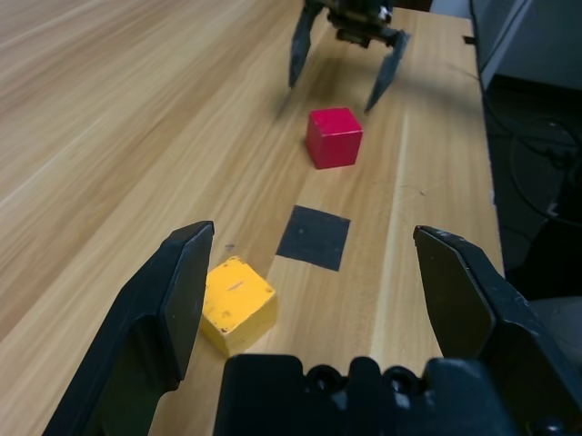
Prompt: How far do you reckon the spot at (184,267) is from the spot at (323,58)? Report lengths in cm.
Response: 47.2 cm

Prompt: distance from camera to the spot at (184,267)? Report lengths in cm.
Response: 9.2 cm

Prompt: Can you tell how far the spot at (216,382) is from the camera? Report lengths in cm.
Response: 20.5 cm

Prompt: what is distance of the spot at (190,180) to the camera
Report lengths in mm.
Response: 317 mm

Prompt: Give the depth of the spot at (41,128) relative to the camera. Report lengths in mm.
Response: 353 mm

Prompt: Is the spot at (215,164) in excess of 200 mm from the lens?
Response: Yes

